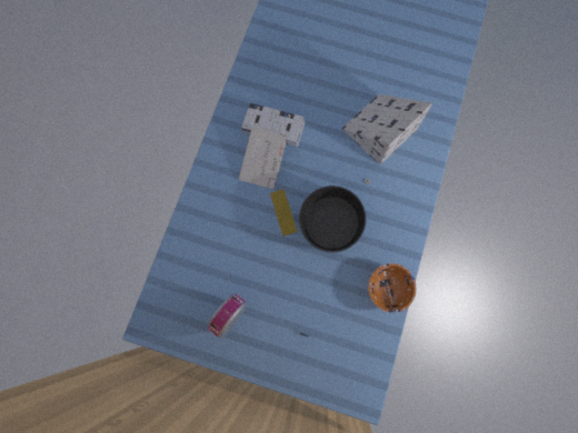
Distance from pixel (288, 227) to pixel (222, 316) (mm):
230
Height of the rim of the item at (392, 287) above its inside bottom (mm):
32
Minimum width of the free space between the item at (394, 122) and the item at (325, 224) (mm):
102
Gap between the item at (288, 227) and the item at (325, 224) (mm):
17
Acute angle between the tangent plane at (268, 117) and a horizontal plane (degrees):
0
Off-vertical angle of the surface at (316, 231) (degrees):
89
